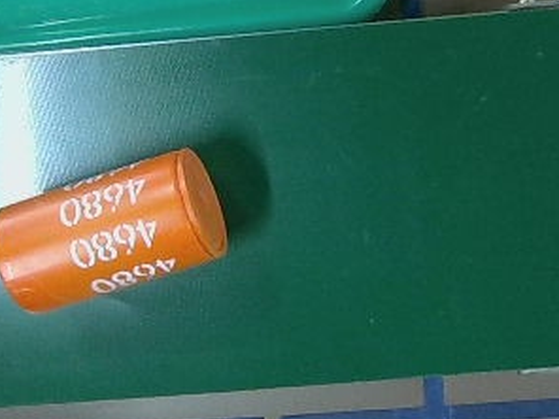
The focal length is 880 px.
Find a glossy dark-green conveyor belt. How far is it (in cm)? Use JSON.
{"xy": [512, 187], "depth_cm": 36.2}
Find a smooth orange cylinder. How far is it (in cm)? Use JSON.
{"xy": [138, 223], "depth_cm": 33.8}
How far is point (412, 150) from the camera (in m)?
0.362
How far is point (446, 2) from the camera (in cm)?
42.2
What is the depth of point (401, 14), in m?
0.423
